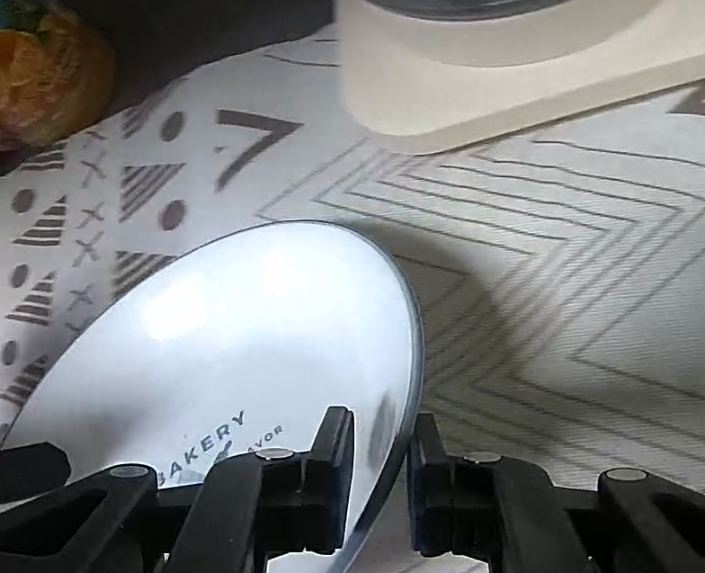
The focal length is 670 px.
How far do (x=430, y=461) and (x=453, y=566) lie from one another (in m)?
0.12

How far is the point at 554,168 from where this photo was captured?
0.23 m

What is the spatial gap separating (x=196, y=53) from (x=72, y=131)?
9.4 centimetres

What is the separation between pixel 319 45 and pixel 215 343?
0.16 metres

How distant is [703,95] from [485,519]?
0.18 meters

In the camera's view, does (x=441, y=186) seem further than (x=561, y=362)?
Yes

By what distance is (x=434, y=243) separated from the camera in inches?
9.44

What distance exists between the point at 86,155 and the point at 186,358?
0.634 ft

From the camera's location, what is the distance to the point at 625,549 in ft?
0.24

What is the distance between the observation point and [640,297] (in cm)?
20.0

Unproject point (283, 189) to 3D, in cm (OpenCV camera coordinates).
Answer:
(-2.9, -4.0, 27.4)

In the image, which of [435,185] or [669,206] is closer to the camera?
[669,206]

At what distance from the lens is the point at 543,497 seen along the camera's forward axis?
85mm

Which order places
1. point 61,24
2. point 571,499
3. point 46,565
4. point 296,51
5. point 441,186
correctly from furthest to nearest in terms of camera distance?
point 61,24 > point 296,51 > point 441,186 > point 571,499 > point 46,565

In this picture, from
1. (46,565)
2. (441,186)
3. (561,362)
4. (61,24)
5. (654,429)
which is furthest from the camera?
(61,24)

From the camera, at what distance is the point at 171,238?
30.3 cm

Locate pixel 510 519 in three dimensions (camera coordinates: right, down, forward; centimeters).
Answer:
(2.0, 3.0, 8.0)

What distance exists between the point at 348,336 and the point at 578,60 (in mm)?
124

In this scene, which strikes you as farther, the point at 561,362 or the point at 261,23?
the point at 261,23

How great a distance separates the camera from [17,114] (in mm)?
335

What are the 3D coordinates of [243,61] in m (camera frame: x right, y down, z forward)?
(-0.053, -0.107, 0.305)

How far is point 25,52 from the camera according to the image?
313 mm

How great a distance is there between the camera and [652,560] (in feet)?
0.22
